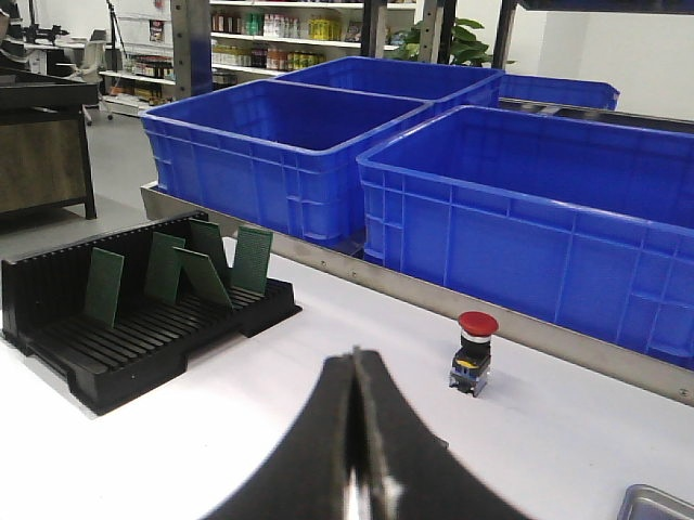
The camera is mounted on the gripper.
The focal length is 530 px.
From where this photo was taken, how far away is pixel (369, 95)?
100.2 cm.
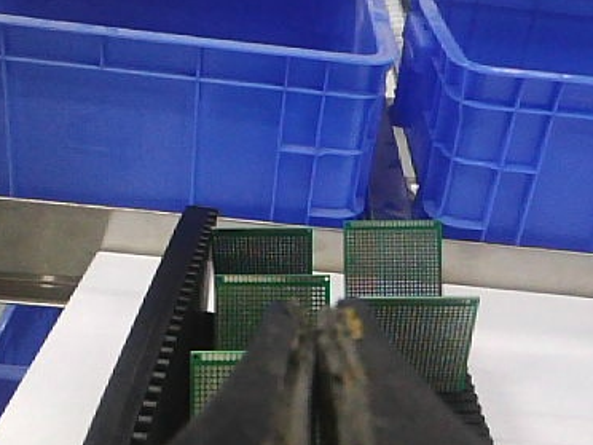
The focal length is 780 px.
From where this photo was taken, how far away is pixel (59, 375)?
46.6 cm.
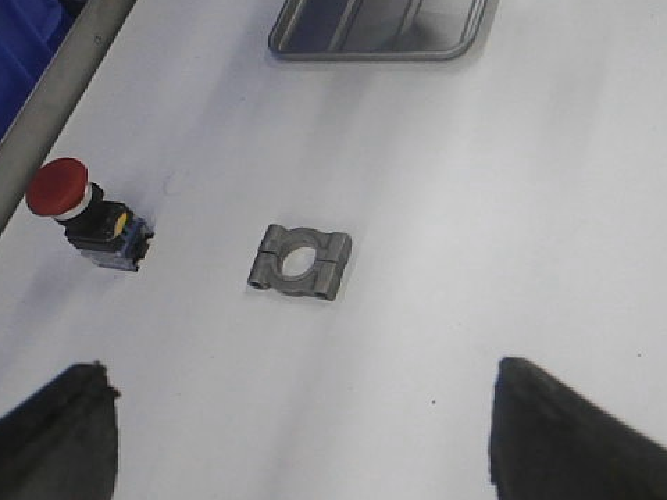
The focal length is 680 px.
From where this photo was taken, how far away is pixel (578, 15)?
41.5 cm.
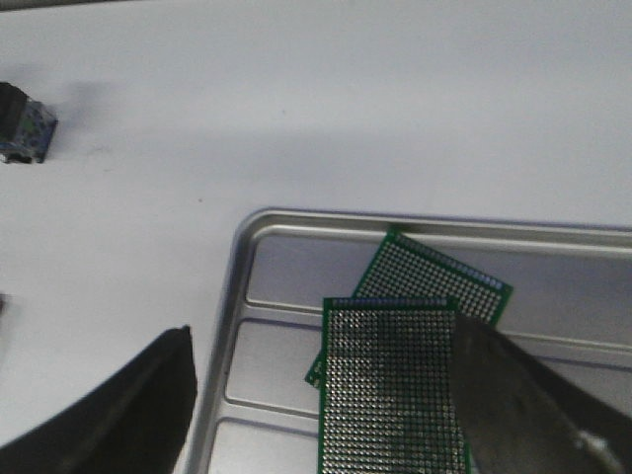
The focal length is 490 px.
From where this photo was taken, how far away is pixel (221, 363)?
22.4 cm.
